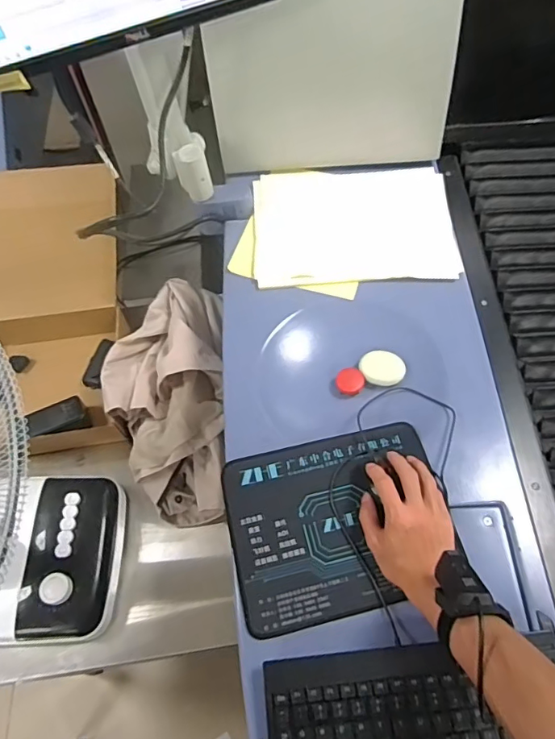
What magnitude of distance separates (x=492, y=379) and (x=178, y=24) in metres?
0.590

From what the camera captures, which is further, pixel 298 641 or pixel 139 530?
pixel 139 530

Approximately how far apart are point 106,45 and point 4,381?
1.466 ft

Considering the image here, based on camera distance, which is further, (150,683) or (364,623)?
(150,683)

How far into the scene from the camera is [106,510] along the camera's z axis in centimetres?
85.4

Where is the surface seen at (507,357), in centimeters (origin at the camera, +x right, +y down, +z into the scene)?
(31.9, -1.6, 69.9)

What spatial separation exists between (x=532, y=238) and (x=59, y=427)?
33.31 inches

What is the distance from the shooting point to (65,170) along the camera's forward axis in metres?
1.067

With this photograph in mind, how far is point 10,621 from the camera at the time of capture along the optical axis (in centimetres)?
76.4

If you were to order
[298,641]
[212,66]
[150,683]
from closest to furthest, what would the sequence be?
[298,641] → [212,66] → [150,683]

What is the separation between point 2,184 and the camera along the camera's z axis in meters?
1.063

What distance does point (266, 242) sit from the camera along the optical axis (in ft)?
2.669

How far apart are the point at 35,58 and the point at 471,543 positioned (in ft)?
2.402

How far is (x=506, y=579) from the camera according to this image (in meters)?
0.557

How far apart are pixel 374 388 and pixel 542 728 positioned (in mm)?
446

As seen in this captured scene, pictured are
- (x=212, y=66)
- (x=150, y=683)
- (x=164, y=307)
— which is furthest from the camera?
(x=150, y=683)

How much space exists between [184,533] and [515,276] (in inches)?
27.48

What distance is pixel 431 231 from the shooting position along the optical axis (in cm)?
81.7

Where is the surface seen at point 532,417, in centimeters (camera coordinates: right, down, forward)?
(33.0, 6.3, 64.9)

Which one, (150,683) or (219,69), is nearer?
(219,69)

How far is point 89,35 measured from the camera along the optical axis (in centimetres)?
58.0

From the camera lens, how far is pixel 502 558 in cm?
56.9

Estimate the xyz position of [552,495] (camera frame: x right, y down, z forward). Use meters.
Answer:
(0.331, 0.152, 0.600)
